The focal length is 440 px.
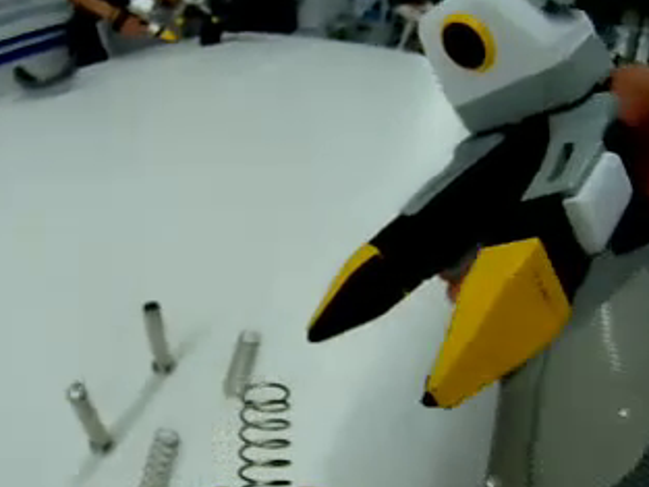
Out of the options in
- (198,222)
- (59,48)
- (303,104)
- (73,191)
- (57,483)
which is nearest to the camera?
(57,483)

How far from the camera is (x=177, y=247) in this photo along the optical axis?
1.318 ft

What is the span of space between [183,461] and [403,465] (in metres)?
0.135

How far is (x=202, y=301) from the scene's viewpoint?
13.57 inches

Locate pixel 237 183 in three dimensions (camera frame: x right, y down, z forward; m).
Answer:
(-0.103, -0.073, 0.520)

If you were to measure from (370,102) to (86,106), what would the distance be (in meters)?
0.585

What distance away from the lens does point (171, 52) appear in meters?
1.302

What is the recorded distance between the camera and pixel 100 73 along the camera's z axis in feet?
3.450

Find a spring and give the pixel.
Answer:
[264, 446]

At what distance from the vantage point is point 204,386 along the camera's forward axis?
0.277 m

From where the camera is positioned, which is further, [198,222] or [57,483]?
[198,222]

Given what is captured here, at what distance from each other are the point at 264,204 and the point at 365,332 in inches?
8.32

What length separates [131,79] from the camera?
0.966m

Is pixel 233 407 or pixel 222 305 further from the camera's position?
pixel 222 305

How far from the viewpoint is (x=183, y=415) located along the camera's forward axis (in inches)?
10.05

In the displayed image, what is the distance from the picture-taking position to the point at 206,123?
698mm

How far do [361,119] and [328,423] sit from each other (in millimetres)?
616

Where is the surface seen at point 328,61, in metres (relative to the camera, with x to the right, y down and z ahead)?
(0.027, -0.544, 1.237)
